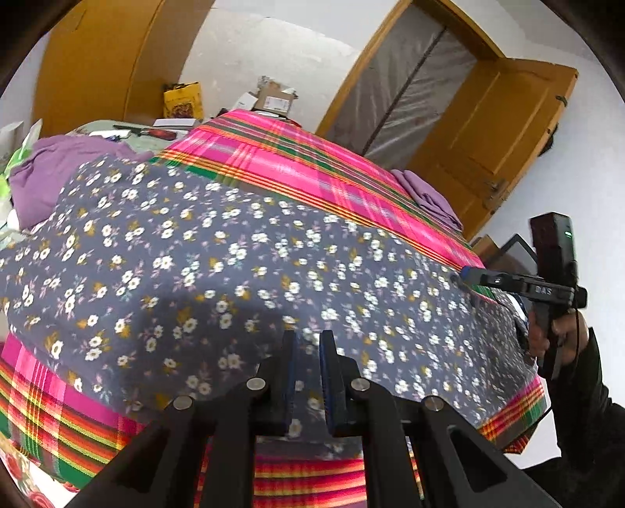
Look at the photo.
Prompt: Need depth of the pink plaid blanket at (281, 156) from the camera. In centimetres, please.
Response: It's about 35.3 centimetres away.

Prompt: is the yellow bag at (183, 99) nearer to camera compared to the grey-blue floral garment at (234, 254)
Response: No

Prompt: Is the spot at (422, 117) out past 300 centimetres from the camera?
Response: No

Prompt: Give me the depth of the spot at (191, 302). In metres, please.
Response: Close to 0.123 metres.

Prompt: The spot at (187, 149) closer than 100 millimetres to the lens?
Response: No

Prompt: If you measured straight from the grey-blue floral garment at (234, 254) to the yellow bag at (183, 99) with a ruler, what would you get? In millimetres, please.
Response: Roughly 1367 millimetres.

